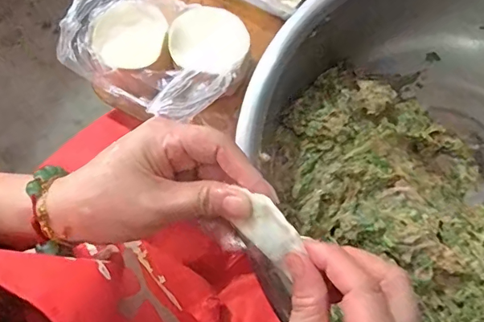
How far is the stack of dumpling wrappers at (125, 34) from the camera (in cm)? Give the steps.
Endpoints: (91, 34), (167, 34)
Physical span ≈ 7.4 cm
Span in the image = 167 − 91 = 76 px
Focal length ≈ 470 px
Distance = focal length × physical span ÷ span in the image = 470 × 7.4 ÷ 76 = 45.8 cm
